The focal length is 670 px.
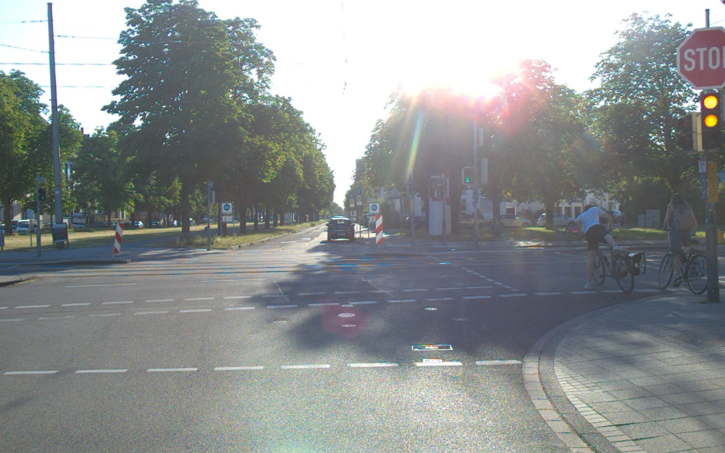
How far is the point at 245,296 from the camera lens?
1281 cm

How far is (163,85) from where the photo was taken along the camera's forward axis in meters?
36.1

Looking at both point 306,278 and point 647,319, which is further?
point 306,278

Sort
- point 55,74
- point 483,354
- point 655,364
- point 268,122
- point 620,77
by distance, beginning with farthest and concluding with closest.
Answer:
point 268,122 → point 620,77 → point 55,74 → point 483,354 → point 655,364

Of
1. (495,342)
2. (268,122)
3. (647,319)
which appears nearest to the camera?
(495,342)

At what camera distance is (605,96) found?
35995 millimetres

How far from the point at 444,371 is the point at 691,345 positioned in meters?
2.83

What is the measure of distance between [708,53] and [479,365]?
645cm

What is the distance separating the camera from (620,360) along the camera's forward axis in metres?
6.88

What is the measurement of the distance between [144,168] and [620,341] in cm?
3437

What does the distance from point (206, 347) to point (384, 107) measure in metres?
39.7

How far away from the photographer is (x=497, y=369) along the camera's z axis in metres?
6.84

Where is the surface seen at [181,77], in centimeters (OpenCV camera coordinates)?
(-977, -769, 3658)

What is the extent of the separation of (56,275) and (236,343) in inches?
464

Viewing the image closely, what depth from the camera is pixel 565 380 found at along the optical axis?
639 cm

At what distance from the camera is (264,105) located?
46.5 m

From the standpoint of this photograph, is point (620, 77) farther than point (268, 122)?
No

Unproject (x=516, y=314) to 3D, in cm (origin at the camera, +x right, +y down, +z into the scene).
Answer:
(238, 130, 1034)

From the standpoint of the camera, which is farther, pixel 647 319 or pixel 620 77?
pixel 620 77

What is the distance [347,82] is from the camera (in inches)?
857

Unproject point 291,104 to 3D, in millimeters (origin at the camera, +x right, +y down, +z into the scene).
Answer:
(-5356, -8689, 50541)

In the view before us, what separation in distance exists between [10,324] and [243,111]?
37.2 metres

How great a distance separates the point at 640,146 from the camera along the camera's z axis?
33.5 metres
